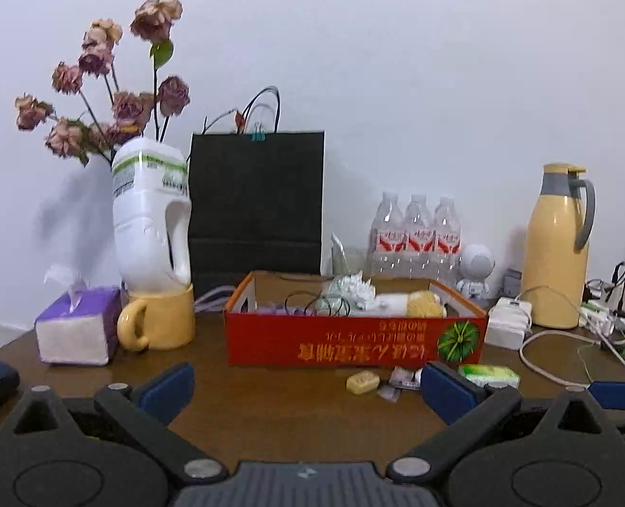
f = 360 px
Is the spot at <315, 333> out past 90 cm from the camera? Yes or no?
No.

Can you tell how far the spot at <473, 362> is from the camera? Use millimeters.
418 mm.

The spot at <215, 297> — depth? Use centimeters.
60.3 cm.

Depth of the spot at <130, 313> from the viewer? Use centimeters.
39.4 cm.

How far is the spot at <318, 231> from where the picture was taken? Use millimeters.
631 mm.

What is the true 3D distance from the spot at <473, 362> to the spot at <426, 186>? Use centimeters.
43.2 cm.

